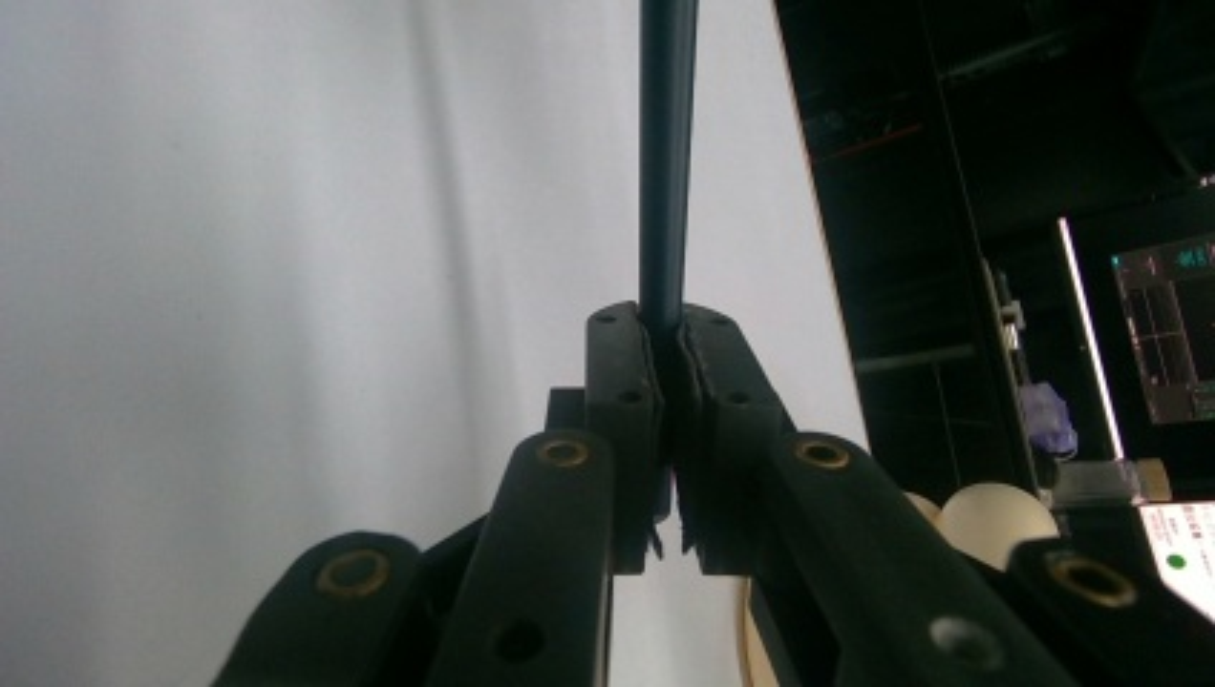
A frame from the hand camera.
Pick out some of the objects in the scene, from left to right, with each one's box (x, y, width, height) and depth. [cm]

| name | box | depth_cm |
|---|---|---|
| white round object | [937, 484, 120, 86] | 19.1 |
| computer monitor | [1060, 189, 155, 309] | 130.6 |

